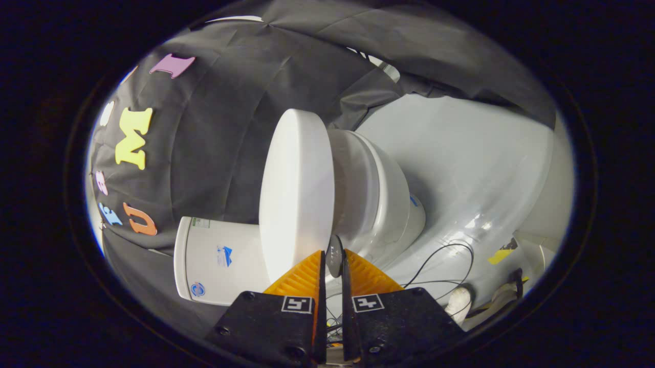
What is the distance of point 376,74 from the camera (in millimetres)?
638

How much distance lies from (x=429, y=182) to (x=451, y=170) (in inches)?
3.44

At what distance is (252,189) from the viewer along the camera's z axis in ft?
3.284

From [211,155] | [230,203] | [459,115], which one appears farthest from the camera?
[230,203]

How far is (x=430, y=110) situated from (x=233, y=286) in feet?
3.176

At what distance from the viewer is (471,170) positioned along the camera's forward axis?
1.177 ft

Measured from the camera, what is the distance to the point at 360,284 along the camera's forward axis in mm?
84

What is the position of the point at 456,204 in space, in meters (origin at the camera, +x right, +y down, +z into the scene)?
(0.363, 0.062, 0.379)

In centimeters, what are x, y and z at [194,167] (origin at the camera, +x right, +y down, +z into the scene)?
(-79.4, -12.5, 68.8)

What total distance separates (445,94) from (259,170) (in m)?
1.091

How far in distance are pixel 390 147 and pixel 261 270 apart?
2.286 ft

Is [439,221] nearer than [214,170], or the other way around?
[439,221]

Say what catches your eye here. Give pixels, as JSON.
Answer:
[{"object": "toilet lid", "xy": [294, 189]}, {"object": "glossy floor", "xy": [476, 168]}]

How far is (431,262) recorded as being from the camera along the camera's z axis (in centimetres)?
37.9

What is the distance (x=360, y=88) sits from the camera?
2.341 feet

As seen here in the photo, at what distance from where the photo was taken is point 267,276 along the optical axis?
0.399 metres

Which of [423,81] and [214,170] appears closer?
[423,81]

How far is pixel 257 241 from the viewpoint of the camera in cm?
50.6
